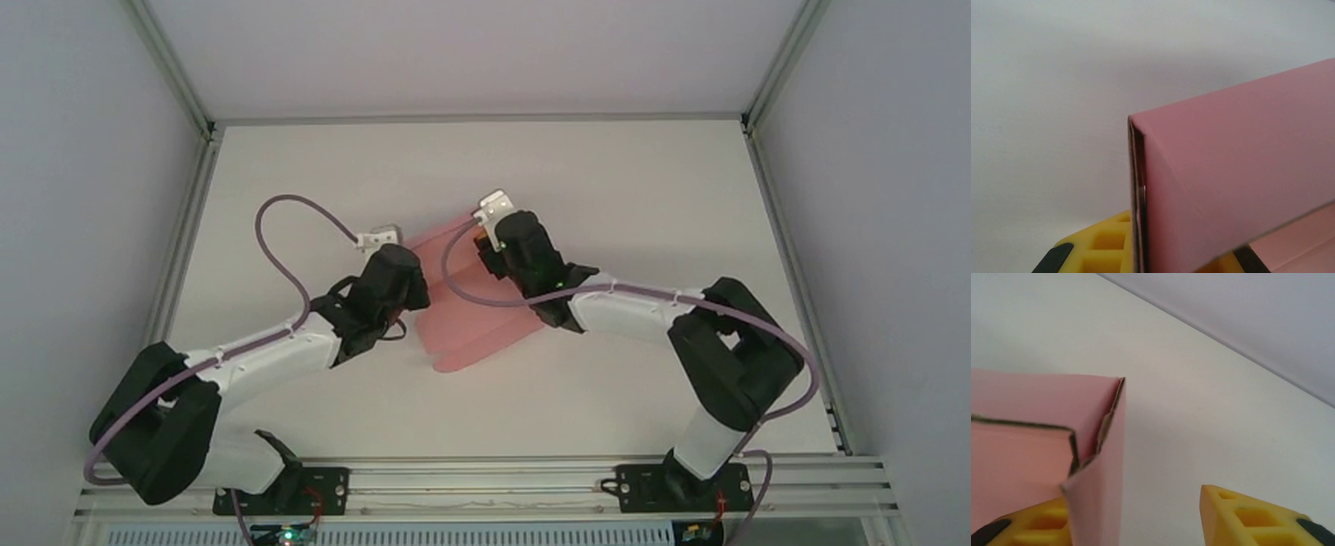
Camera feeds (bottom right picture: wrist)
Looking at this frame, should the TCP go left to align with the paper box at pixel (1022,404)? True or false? True.
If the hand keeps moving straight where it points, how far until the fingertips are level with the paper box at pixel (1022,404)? 0.167 m.
